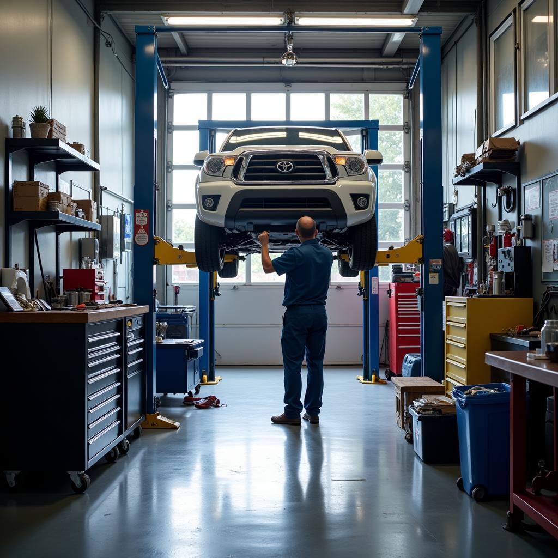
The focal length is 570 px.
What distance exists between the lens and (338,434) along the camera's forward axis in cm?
454

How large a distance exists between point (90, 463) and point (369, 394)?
3909mm

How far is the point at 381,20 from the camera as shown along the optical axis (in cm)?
588

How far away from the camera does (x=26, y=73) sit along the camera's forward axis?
198 inches

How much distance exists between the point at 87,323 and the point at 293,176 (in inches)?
67.3

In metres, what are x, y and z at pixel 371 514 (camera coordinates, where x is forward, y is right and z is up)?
(2.84, 0.46, -1.17)

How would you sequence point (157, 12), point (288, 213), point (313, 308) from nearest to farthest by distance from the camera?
1. point (288, 213)
2. point (313, 308)
3. point (157, 12)

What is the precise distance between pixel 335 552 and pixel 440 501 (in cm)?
91

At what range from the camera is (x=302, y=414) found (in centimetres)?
525

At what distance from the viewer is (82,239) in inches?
256

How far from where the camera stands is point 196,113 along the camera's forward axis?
9812mm

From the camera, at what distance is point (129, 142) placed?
889cm

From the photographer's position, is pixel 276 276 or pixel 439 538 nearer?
pixel 439 538

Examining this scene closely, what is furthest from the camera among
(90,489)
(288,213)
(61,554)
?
(288,213)

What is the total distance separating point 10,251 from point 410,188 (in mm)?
6853

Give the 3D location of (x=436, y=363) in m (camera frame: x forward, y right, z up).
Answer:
(4.87, 1.35, -0.72)

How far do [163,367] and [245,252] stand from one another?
1.43 metres

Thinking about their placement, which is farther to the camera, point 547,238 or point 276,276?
point 276,276

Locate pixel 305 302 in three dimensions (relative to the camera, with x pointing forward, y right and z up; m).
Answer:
(4.62, 0.21, -0.19)

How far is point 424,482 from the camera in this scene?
3359 millimetres

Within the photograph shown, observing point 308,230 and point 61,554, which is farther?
point 308,230

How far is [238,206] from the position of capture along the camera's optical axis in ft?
12.8

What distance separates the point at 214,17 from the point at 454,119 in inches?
163
